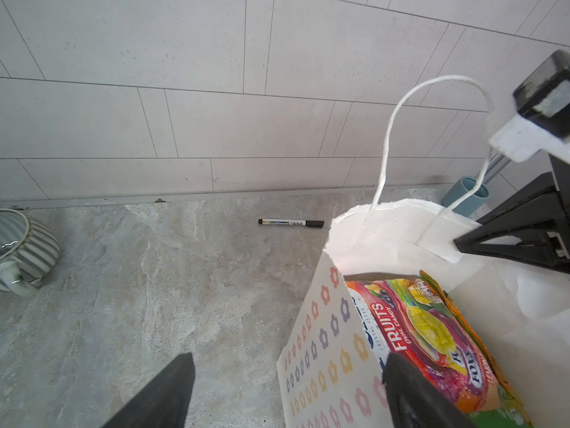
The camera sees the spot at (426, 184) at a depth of 0.687 m.
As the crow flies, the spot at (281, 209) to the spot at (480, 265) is 0.361 m.
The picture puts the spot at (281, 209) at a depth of 0.534 m.
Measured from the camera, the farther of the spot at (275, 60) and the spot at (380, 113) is the spot at (380, 113).
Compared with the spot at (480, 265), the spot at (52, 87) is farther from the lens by 0.109 m.
